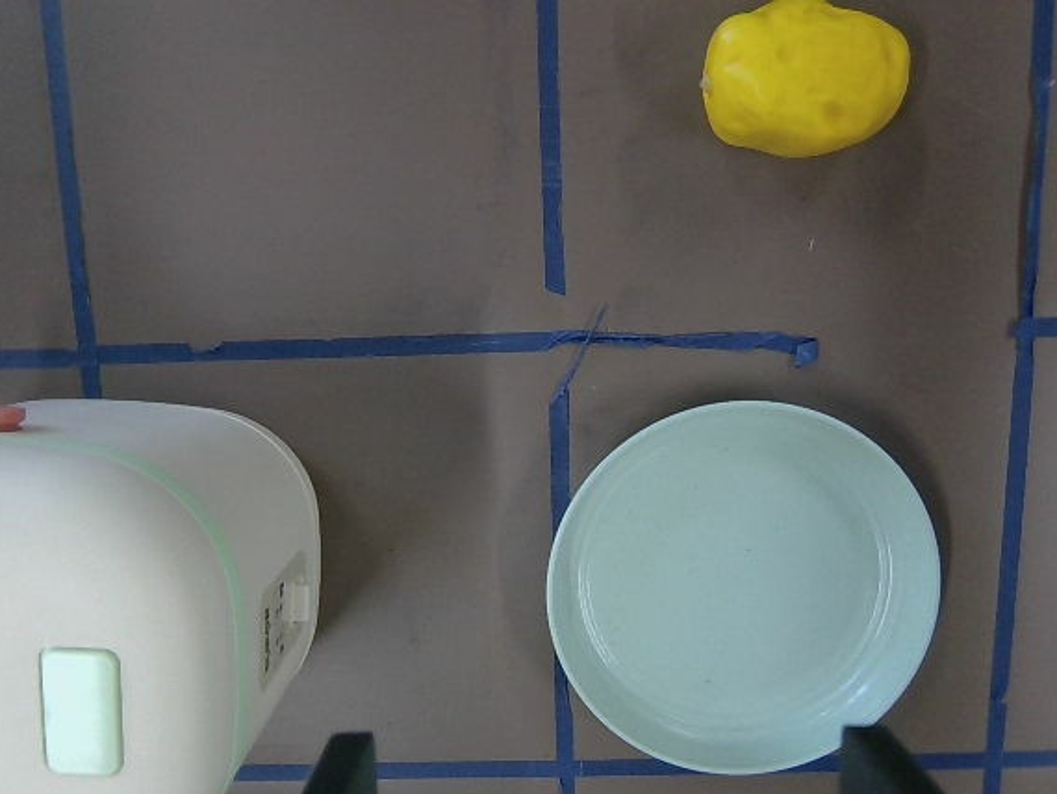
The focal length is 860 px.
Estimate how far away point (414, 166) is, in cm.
42.5
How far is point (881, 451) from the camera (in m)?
0.426
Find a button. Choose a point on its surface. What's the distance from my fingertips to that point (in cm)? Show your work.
Where the fingertips would meet: at (605, 761), depth ≈ 16.0 cm
Button: at (80, 678), depth ≈ 28.0 cm
Ahead = object depth − fingertip depth = 28.0 − 16.0 = 12.0 cm
Right of the fingertips ≈ -16.4 cm
Down from the fingertips ≈ 1.8 cm
Total distance = √(ahead² + right² + down²) = √(12.0² + (-16.4)² + 1.8²) = 20.4 cm
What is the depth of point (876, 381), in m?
0.441
